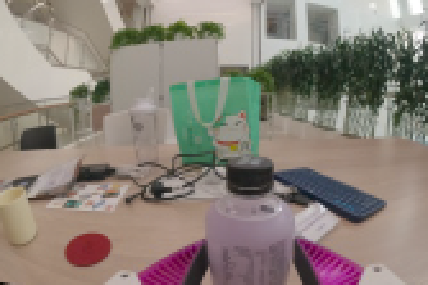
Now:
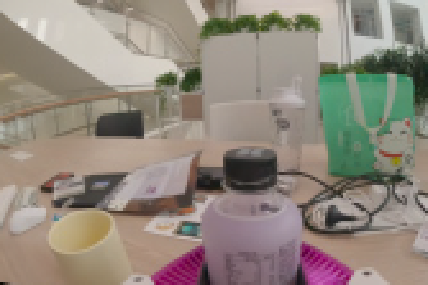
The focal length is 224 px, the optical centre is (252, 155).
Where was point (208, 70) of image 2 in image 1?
[115, 80]
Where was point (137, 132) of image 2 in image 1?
[51, 144]
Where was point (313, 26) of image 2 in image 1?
[216, 32]
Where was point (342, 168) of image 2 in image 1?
[188, 157]
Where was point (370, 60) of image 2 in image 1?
[277, 60]
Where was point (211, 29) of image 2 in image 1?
[120, 40]
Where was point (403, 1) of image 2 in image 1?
[322, 3]
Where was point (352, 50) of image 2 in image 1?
[262, 52]
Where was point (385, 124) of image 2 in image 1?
[219, 118]
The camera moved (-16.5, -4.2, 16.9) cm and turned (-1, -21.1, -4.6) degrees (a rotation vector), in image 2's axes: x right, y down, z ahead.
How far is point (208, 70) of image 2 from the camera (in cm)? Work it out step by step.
Match in image 1: (115, 80)
Lens distortion: too large to triangulate
Depth by eye: about 294.7 cm
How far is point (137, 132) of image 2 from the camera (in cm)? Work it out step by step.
Match in image 1: (51, 144)
Lens distortion: too large to triangulate
Depth by eye: about 145.5 cm
